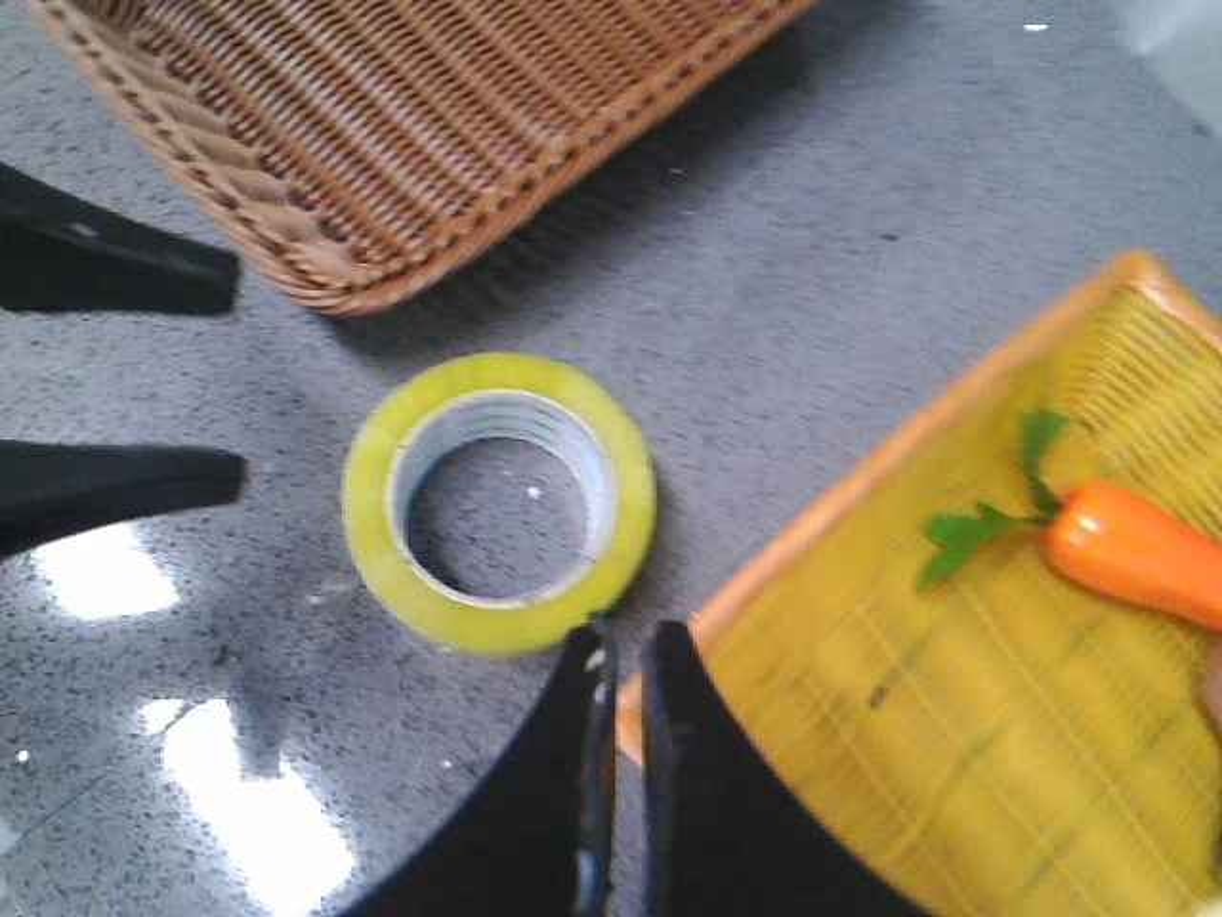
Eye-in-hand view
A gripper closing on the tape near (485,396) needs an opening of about eleven centimetres.
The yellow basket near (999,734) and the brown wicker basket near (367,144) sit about thirty-six centimetres from each other.
